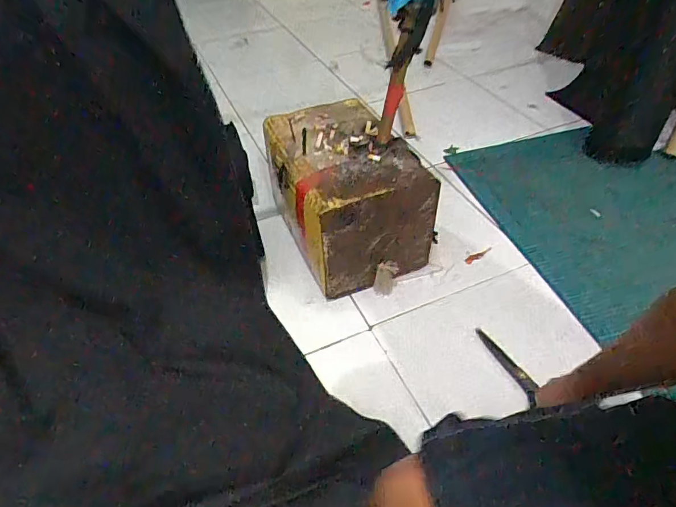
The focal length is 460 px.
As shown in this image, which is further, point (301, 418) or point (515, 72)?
point (515, 72)

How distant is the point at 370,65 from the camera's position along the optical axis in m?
1.77

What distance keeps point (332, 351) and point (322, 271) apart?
0.15 m

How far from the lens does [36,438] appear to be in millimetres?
643

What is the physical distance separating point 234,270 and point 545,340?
60.8 centimetres

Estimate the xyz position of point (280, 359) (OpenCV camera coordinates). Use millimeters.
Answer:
(-99, 181, 778)

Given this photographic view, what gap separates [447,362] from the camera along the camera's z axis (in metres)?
0.85

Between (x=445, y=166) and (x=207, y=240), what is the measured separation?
2.179 ft

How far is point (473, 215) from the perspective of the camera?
1030mm

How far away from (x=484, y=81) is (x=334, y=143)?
0.91 meters

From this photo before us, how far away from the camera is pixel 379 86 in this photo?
199.0cm

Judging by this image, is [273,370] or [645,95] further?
[645,95]

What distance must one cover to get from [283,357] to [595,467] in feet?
1.59

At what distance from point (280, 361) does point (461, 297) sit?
1.274ft

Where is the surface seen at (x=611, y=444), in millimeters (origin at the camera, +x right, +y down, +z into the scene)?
(272, 190, 453)

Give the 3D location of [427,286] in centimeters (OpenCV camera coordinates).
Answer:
(19.2, 7.0, 97.5)

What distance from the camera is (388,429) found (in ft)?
2.33

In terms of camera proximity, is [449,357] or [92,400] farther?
[449,357]

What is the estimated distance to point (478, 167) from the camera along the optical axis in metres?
1.25

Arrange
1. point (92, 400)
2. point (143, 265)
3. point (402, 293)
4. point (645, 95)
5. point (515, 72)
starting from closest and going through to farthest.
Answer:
1. point (92, 400)
2. point (143, 265)
3. point (402, 293)
4. point (645, 95)
5. point (515, 72)

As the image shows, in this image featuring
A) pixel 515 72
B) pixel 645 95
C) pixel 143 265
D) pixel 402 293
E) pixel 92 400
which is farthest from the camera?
pixel 515 72

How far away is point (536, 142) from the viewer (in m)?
1.31

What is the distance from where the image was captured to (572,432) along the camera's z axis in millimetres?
470
